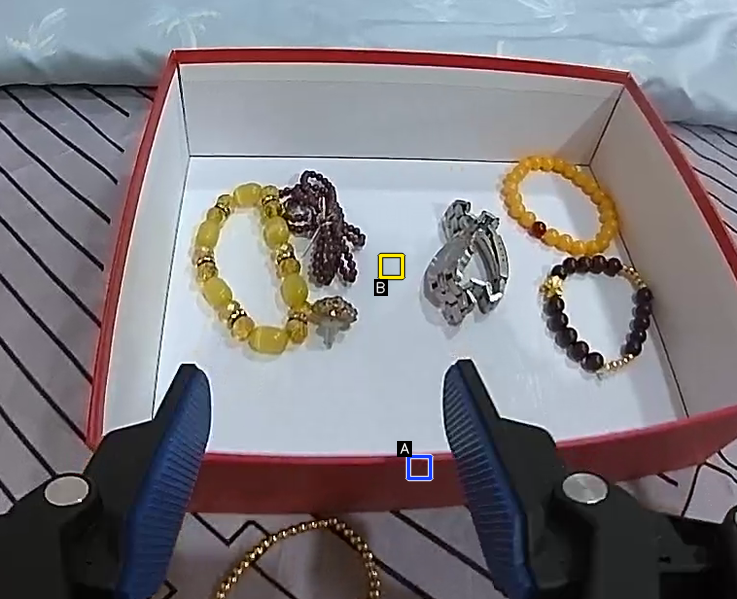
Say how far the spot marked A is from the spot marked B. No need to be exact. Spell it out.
One hundred twenty-five millimetres.

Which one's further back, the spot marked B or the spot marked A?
The spot marked B.

